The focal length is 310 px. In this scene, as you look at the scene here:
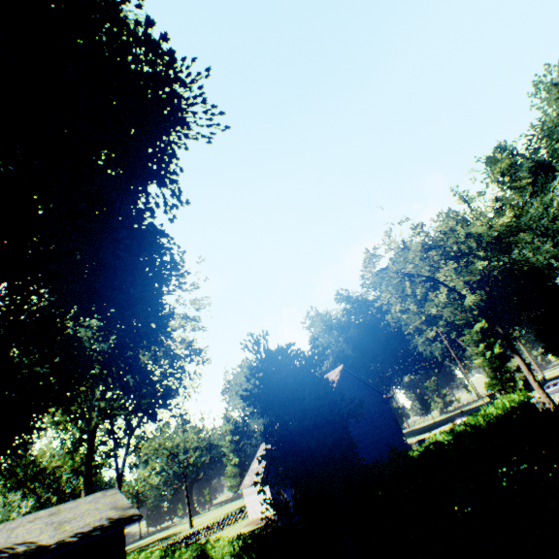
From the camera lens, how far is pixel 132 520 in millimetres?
15861

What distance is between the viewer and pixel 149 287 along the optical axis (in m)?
16.8

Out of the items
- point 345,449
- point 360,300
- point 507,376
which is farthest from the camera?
point 360,300

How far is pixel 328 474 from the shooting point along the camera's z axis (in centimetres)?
1000

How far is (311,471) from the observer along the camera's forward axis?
996 cm

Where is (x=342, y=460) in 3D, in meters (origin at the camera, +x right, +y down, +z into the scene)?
(2.04, 5.87, 10.16)

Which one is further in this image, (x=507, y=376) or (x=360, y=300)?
(x=360, y=300)

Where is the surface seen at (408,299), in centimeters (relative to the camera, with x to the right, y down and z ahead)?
(2700, 419, 6472)

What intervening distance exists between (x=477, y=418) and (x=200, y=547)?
21.0 metres

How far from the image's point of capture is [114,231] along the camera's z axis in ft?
46.8

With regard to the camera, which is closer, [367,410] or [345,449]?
[345,449]

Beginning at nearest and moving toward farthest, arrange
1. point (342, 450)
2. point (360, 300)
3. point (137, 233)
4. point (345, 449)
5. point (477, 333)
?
point (342, 450) < point (345, 449) < point (137, 233) < point (477, 333) < point (360, 300)

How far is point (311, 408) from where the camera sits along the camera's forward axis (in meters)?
10.9

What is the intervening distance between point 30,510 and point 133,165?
86.6 meters

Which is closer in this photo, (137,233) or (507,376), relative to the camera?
(137,233)

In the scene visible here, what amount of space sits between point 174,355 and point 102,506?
12891 millimetres

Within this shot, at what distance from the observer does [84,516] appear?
17156 mm

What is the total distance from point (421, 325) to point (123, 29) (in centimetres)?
6582

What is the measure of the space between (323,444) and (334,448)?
0.79 m

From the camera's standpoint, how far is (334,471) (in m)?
9.97

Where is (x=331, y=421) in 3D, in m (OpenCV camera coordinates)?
(1.82, 4.96, 10.91)

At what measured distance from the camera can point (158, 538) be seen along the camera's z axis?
72.3 m

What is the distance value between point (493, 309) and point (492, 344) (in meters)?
24.7
